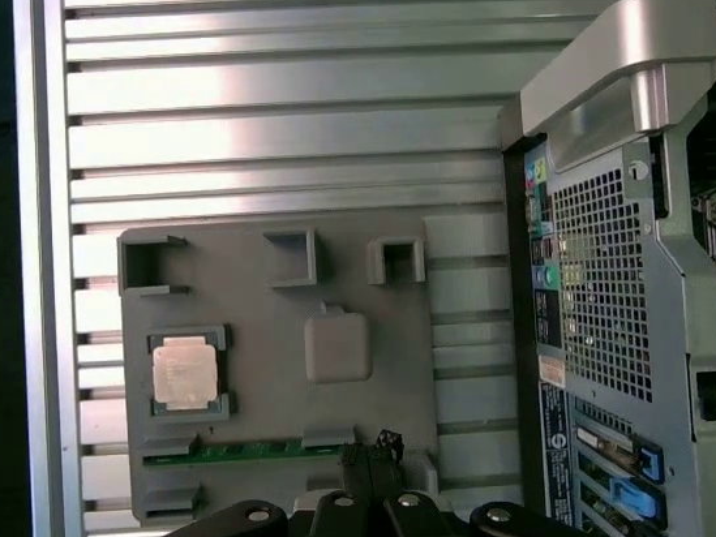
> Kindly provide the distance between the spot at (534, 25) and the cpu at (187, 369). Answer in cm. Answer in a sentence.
They're about 35.4 cm apart.
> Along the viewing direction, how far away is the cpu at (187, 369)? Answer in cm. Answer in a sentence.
The cpu at (187, 369) sits about 34.5 cm away.
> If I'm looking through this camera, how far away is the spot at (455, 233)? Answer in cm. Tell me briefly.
Roughly 38.1 cm.
